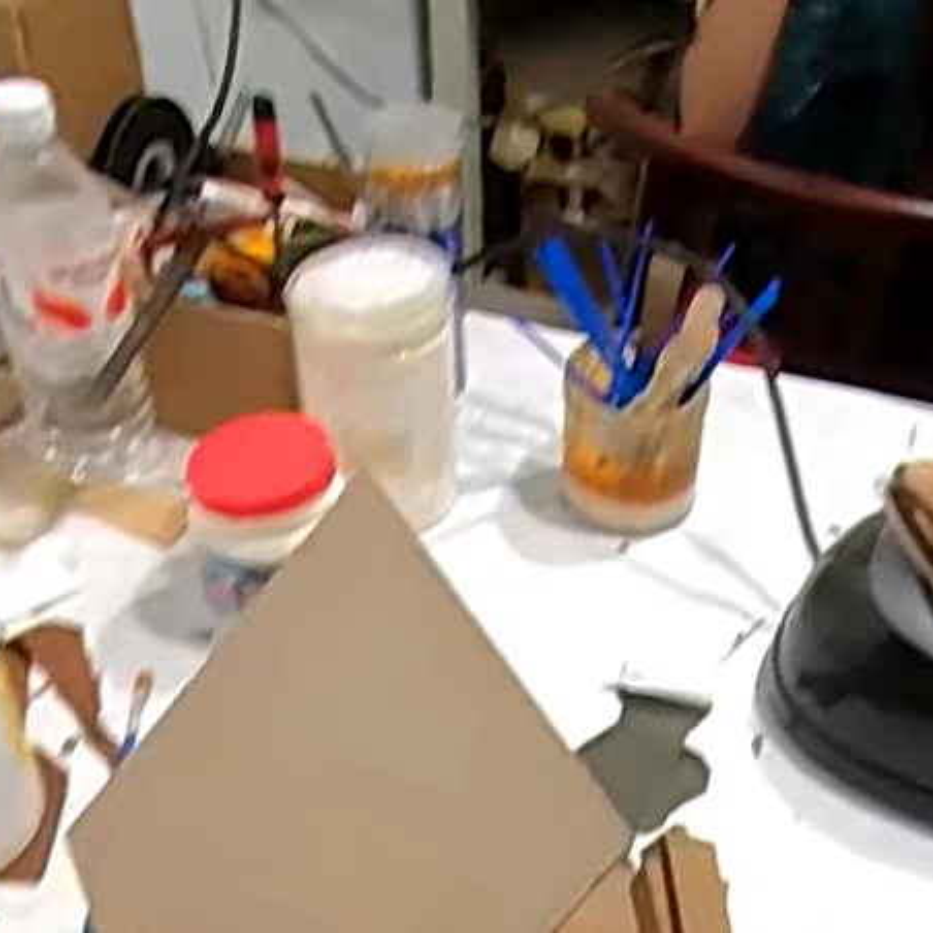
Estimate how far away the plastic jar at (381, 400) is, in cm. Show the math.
Edges: (406, 235), (417, 531)
True span ~ 16.4 cm
Apparent span = sqrt((417 - 406)**2 + (531 - 235)**2) = 296 px
Focal length ~ 1310 px
Distance = focal length * true span / apparent span = 1310 * 16.4 / 296 = 72.6 cm
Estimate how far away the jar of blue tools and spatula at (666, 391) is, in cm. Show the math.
Edges: (570, 250), (570, 508)
True span ~ 14.8 cm
Apparent span = 508 - 250 = 258 px
Distance = focal length * true span / apparent span = 1310 * 14.8 / 258 = 75.1 cm
